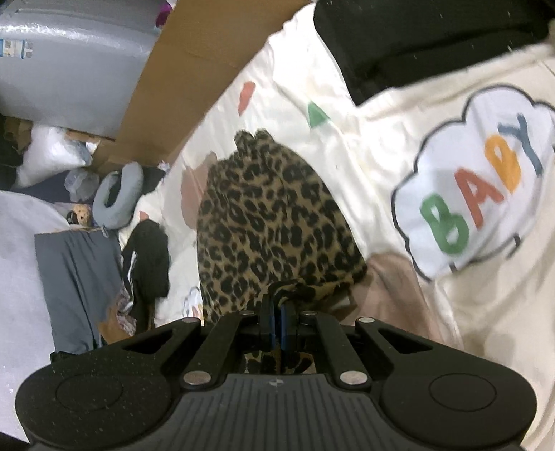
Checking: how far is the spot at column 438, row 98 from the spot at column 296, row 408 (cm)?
approx 23.1 centimeters
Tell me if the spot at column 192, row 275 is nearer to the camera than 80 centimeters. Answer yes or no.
Yes.
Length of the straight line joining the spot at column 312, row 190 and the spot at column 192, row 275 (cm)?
I get 36.2 centimeters.
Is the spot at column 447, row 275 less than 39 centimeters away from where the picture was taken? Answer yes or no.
Yes.
